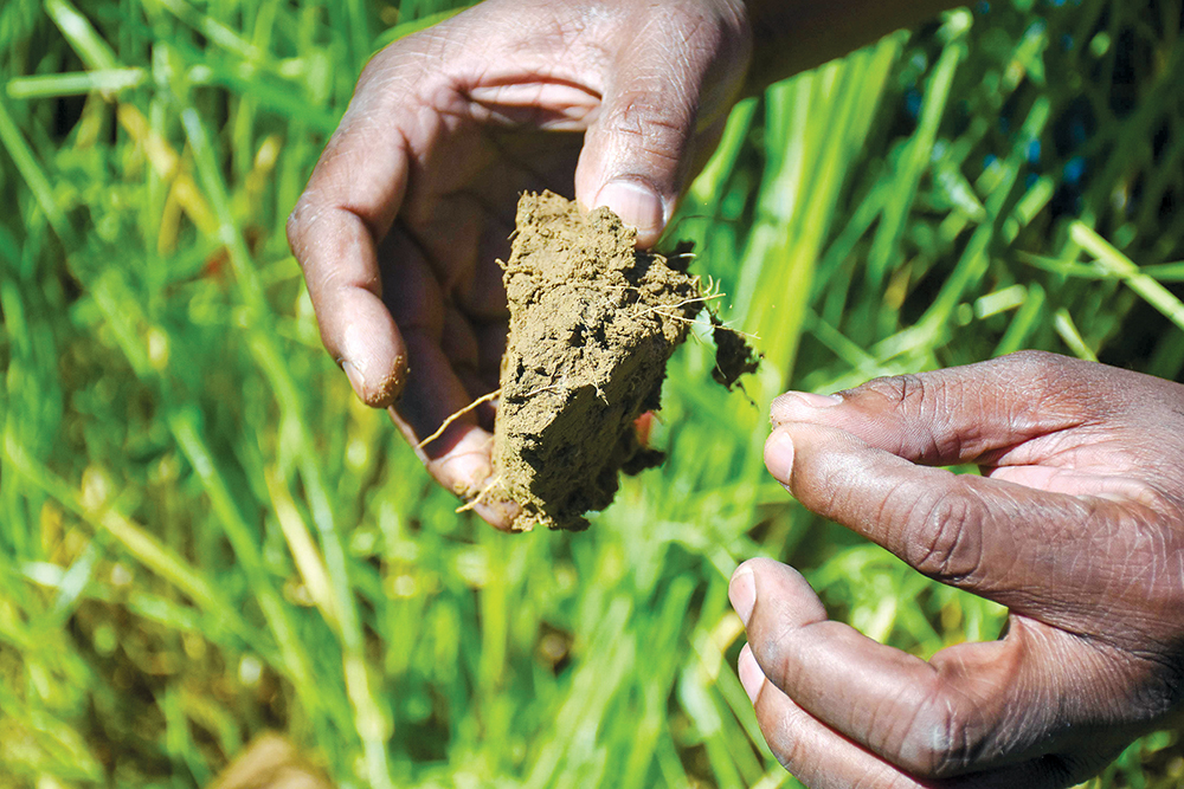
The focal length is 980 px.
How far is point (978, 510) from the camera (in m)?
0.17
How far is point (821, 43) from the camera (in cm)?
26.3
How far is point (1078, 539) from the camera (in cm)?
17.3
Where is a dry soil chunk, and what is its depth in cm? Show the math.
Pixel: (581, 357)
Endpoints: (558, 528), (600, 208)
Size in the image = √((600 - 558)² + (528 - 208)²) = 323 px
Actual size ≈ 6.7 cm
Depth = focal length · actual size / size in the image = 980 · 6.7 / 323 = 20.3 cm
